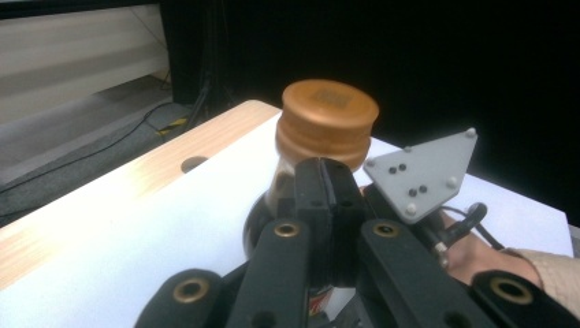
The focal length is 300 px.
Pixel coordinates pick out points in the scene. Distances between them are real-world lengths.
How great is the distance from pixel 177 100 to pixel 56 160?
2.134ft

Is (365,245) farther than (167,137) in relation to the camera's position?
No

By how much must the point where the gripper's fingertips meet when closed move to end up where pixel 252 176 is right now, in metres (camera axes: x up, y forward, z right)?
(-0.013, 0.326, -0.064)

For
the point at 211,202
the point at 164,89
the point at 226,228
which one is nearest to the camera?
the point at 226,228

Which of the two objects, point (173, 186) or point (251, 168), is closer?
point (173, 186)

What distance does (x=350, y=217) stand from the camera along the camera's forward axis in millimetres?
81

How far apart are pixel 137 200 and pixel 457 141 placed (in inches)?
15.20

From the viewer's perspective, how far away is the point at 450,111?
85.7 centimetres

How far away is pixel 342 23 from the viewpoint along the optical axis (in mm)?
918

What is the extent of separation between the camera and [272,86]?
1235 mm

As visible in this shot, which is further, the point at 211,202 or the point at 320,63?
the point at 320,63

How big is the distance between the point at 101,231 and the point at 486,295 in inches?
14.82

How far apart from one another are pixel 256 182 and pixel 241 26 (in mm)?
954

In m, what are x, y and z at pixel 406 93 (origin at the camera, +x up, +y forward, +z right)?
(0.214, 0.903, 0.362)

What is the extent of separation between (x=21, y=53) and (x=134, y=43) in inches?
19.90

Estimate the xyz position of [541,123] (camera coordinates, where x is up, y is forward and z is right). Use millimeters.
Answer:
(102, 751, 646)

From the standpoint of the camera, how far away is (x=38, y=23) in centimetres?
114.1

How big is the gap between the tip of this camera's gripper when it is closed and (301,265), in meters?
0.055

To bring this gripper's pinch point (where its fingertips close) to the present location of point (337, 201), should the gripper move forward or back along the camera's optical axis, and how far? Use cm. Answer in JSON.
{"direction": "back", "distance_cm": 2.9}

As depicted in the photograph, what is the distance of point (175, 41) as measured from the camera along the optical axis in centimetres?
139.1

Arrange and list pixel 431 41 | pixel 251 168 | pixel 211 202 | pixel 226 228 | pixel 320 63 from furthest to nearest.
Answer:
1. pixel 320 63
2. pixel 431 41
3. pixel 251 168
4. pixel 211 202
5. pixel 226 228

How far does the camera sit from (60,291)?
0.276 m

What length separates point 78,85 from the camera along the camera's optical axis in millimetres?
1363

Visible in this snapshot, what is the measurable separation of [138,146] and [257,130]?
1.230 m

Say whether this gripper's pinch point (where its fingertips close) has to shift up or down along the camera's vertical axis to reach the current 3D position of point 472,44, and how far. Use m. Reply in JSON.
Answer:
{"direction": "up", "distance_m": 0.309}

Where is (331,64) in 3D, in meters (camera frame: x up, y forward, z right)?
(0.337, 1.010, 0.147)

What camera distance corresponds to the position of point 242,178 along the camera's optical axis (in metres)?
0.432
